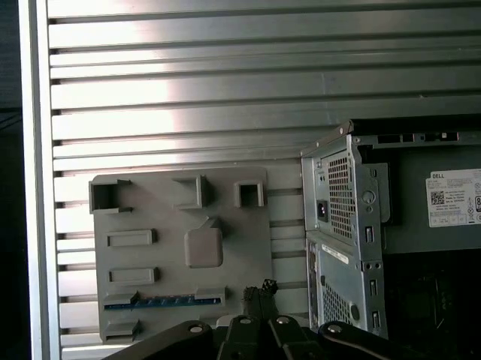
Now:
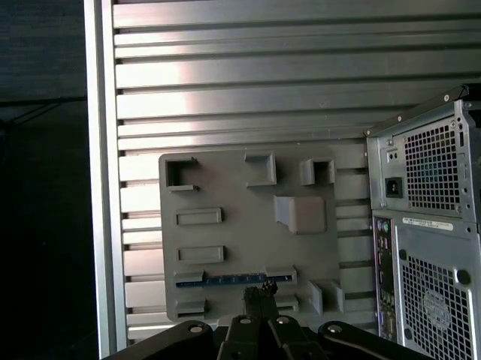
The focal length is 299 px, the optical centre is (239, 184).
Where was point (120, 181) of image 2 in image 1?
[55, 202]
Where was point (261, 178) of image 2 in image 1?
[191, 201]
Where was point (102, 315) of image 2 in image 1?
[36, 336]
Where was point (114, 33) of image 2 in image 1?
[50, 53]
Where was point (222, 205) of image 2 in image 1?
[154, 227]
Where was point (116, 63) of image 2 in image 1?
[51, 83]
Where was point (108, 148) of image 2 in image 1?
[43, 169]
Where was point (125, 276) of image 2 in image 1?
[59, 297]
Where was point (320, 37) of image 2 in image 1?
[257, 56]
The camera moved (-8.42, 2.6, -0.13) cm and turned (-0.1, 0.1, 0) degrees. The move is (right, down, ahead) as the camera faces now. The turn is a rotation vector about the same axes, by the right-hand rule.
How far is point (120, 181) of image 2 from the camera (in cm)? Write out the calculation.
In image 1: (55, 202)
Lens distortion: small
Corrected for the turn = (55, 202) rotated by (0.1, -0.1, 0) degrees = (54, 201)
Disparity in x = 54 − 120 = -66 px
Pixels from centre = 54 − 239 = -185 px
Depth = (focal length × move right − pixels from centre × move ahead) / disparity = (299 × (-8.42) − (-185) × (-0.13)) / (-66) = (-2517.58 − 24.05) / (-66) = -2541.63 / (-66) = 38.5 cm
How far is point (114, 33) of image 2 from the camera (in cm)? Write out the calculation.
In image 1: (50, 53)
Lens distortion: small
Corrected for the turn = (50, 53) rotated by (0.1, -0.1, 0) degrees = (49, 52)
Disparity in x = 49 − 114 = -65 px
Pixels from centre = 49 − 239 = -190 px
Depth = (focal length × move right − pixels from centre × move ahead) / disparity = (299 × (-8.42) − (-190) × (-0.13)) / (-65) = (-2517.58 − 24.7) / (-65) = -2542.28 / (-65) = 39.1 cm
